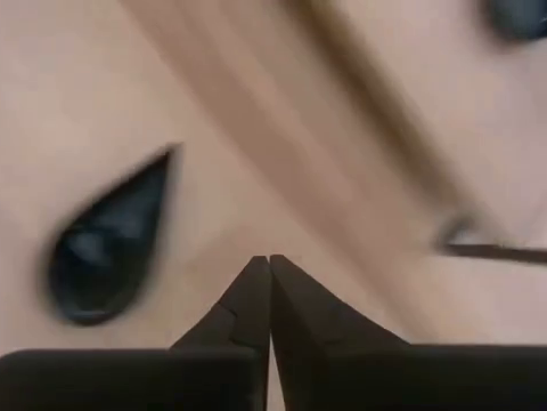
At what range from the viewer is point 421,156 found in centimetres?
25.1

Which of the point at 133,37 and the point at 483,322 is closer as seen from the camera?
the point at 133,37

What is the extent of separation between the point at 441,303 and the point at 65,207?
232 millimetres

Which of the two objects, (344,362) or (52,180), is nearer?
(344,362)

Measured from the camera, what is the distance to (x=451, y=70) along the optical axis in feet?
0.672

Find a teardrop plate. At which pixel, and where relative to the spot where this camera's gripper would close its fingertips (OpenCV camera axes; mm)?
(101, 257), offset (-81, 6, 58)

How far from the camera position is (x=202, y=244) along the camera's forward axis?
0.196 m

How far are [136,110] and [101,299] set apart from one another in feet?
0.322

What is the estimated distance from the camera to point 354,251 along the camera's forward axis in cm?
22.9

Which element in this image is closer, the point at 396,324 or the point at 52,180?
the point at 52,180

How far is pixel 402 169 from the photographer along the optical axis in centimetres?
24.5

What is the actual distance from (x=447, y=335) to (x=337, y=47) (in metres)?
0.196

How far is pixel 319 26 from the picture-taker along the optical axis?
232 millimetres

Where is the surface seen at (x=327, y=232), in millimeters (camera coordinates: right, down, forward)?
(31, 16, 223)

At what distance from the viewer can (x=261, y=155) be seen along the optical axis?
0.695 feet

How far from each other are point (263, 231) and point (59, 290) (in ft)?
0.355

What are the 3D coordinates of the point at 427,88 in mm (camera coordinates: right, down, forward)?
(79, -60, 199)

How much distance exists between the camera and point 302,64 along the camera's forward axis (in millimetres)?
225
